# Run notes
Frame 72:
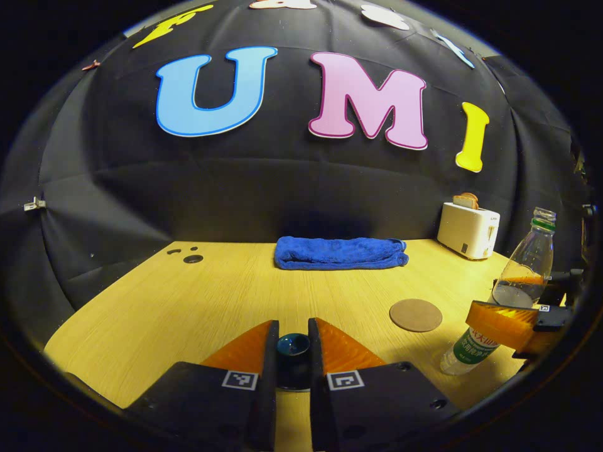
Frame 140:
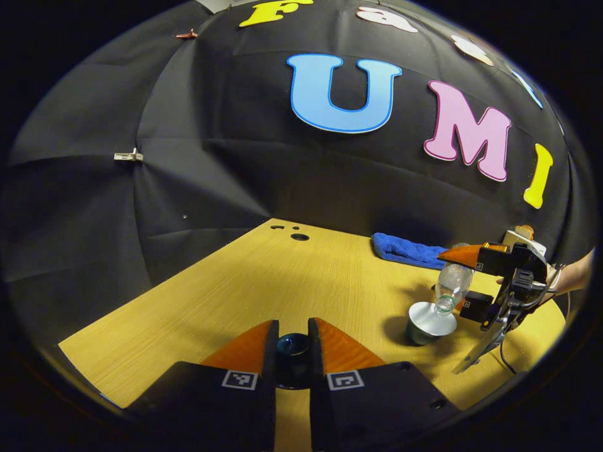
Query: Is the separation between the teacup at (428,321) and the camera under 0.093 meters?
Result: No
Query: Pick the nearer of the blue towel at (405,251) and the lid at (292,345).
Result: The lid
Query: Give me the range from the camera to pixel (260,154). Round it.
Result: Approximately 0.60 meters
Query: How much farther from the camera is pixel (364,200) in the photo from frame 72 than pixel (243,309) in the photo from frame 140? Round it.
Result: 0.28 meters
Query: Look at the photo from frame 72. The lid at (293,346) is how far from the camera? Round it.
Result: Approximately 0.11 meters
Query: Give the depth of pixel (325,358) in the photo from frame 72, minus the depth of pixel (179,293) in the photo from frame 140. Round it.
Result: -0.16 meters
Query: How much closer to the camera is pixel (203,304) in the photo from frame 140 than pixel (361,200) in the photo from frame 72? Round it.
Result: 0.29 meters
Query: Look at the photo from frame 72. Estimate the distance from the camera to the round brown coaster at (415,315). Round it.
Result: Approximately 0.25 meters
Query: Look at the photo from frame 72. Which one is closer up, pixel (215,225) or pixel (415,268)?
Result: Pixel (415,268)
